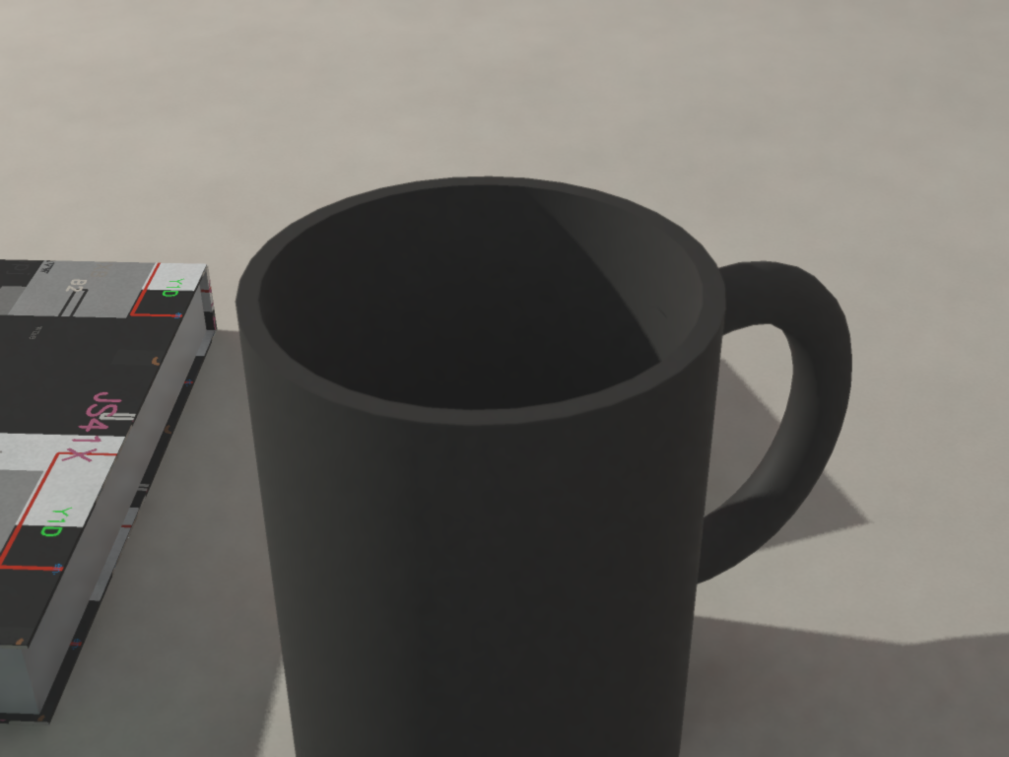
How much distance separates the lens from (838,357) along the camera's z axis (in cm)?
22.0

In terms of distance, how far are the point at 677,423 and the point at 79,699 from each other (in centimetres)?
12.7

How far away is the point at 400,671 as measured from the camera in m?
0.18

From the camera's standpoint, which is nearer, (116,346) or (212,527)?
(212,527)

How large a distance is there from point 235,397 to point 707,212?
0.15 metres

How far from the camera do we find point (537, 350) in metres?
0.22

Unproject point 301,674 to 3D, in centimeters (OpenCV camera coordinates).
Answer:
(-3.0, 4.3, 19.8)

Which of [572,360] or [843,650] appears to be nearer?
[572,360]

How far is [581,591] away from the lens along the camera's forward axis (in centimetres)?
17.4

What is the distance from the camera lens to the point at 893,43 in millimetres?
498

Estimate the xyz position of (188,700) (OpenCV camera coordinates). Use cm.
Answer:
(-5.5, 5.6, 23.5)

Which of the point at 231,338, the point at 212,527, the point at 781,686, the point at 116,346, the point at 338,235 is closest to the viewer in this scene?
the point at 338,235

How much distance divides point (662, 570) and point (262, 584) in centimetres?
10.3

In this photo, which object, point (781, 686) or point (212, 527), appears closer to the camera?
point (781, 686)

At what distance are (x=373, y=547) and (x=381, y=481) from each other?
1.1cm

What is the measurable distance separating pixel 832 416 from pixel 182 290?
158mm

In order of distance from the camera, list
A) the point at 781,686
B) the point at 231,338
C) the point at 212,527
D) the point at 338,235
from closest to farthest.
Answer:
the point at 338,235, the point at 781,686, the point at 212,527, the point at 231,338

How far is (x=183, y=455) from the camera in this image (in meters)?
0.29

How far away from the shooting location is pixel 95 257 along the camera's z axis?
1.202ft

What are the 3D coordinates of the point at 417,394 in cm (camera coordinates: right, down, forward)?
(-1.5, 0.3, 22.6)

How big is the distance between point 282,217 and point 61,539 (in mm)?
163

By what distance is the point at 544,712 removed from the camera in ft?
0.60

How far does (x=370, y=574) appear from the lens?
173mm
